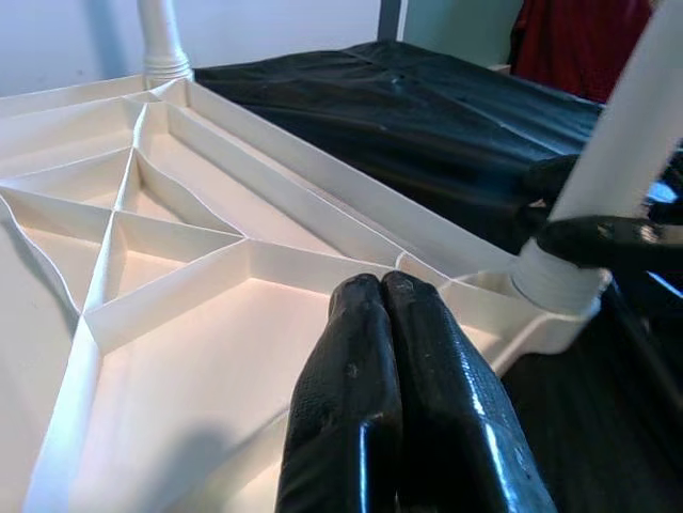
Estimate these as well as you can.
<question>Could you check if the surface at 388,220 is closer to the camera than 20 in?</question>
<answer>yep</answer>
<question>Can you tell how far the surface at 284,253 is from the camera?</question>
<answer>around 8.5 in</answer>
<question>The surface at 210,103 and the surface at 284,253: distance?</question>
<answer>around 9.8 in</answer>
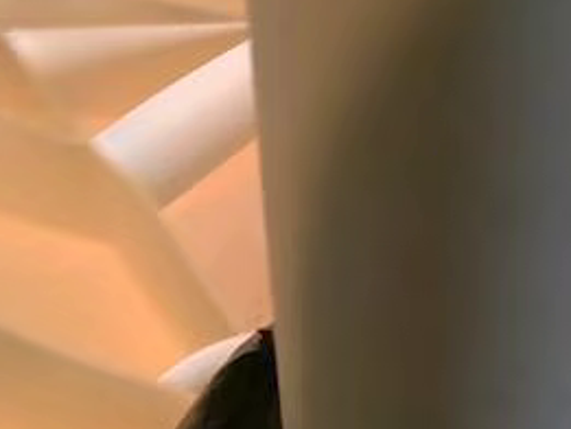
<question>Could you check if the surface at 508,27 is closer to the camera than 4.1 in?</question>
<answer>yep</answer>
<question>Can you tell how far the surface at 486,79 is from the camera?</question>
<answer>around 1.8 in</answer>
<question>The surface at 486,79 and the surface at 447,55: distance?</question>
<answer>around 0.1 in</answer>
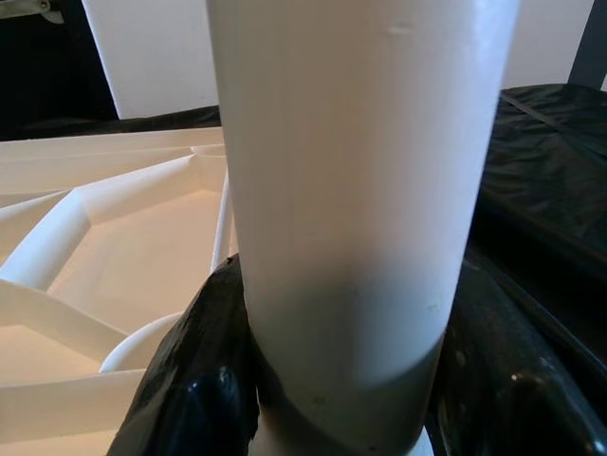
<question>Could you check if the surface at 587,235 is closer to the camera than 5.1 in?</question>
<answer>nope</answer>
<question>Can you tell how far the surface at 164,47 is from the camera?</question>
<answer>around 19.9 in</answer>
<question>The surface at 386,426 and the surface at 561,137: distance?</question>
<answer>around 21.0 in</answer>
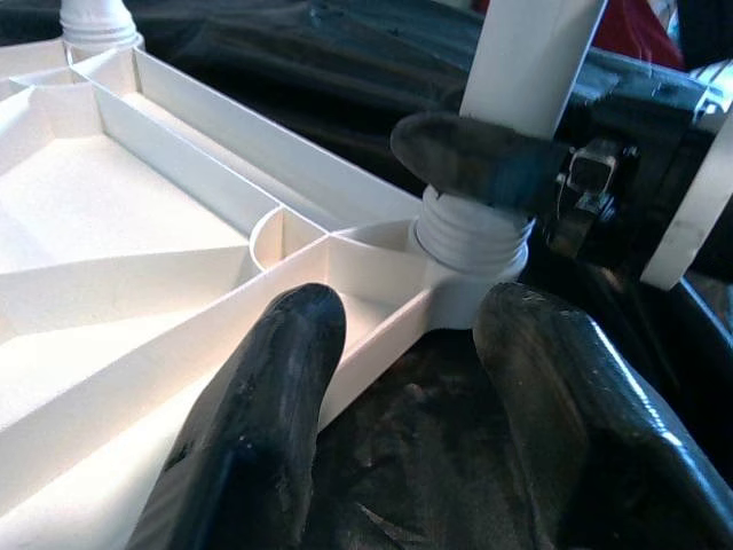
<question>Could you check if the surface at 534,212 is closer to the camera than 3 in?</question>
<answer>nope</answer>
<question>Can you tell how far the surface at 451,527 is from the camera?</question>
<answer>around 5.8 in</answer>
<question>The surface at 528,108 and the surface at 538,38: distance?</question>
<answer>around 0.8 in</answer>
